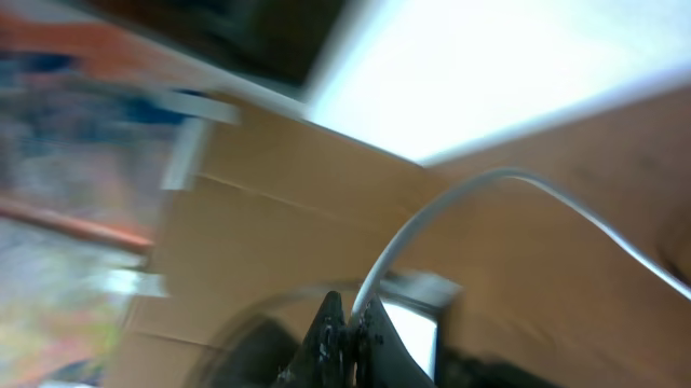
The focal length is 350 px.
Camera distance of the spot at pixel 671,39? 38.3 centimetres
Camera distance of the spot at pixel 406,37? 52.5 centimetres
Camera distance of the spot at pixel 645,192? 42.2 centimetres
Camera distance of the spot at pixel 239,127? 90.1 centimetres
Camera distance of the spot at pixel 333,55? 67.5 centimetres
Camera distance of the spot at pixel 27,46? 77.3 centimetres
